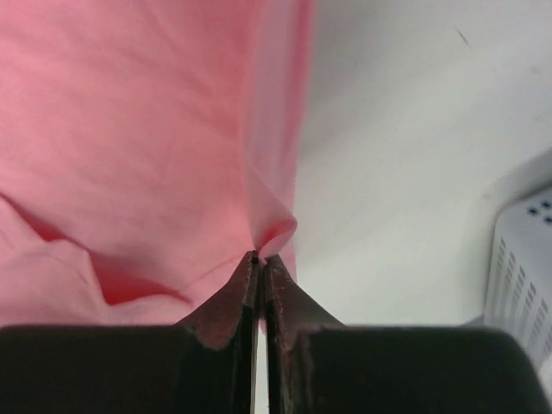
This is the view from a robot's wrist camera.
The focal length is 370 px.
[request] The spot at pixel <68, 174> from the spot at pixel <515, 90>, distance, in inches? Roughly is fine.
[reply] About 10in.
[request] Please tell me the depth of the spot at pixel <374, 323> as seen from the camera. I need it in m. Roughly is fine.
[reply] About 0.36m.
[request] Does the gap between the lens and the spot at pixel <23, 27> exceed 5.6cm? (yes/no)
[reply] Yes.
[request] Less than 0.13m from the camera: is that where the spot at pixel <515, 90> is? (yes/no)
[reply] No.
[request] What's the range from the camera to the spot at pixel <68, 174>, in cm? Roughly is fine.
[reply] About 17cm.
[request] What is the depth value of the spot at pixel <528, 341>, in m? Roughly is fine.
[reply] About 0.29m.
